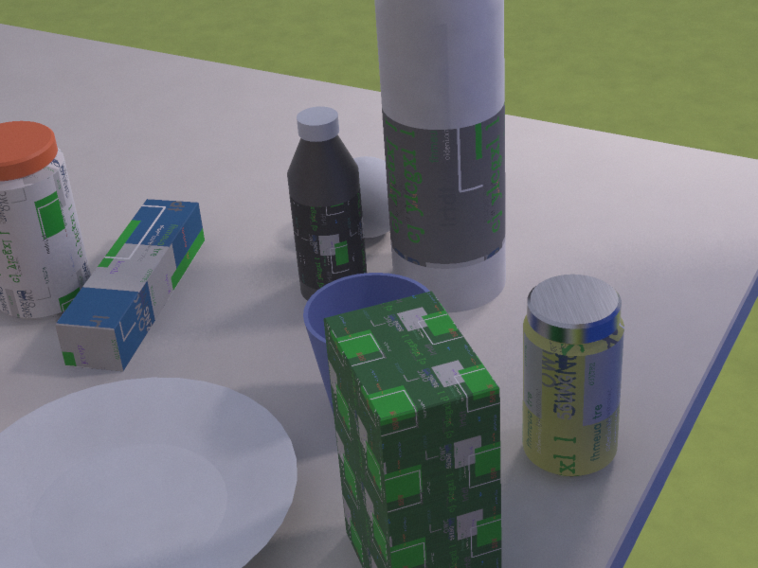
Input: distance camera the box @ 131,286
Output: 94.8 cm.
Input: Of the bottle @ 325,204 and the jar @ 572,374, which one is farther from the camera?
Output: The bottle.
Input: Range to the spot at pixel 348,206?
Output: 93.5 cm.
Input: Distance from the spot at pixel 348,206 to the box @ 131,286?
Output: 17.3 cm.
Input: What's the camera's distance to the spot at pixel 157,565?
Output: 76.0 cm.
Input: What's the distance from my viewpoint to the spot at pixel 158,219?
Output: 102.6 cm.
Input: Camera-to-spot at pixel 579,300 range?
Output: 75.6 cm.
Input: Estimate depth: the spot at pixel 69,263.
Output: 97.2 cm.
